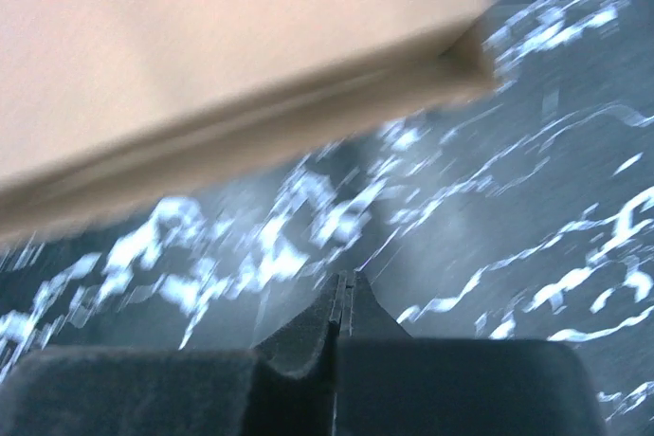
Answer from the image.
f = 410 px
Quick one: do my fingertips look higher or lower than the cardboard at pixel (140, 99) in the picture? lower
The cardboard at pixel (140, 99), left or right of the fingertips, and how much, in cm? 6.1 cm to the left
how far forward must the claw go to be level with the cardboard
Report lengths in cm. approximately 2.9 cm
